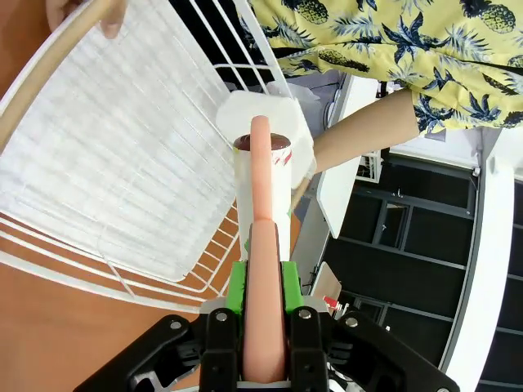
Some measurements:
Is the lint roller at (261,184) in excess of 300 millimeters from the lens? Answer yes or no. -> no
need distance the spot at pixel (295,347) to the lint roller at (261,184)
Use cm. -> approximately 9.0 centimeters
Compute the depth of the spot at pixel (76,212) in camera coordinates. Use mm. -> approximately 330 millimeters
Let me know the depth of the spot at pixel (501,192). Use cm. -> approximately 390.3 centimeters
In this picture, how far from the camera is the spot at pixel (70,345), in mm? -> approximately 335 millimeters
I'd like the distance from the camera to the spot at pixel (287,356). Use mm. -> approximately 95 millimeters
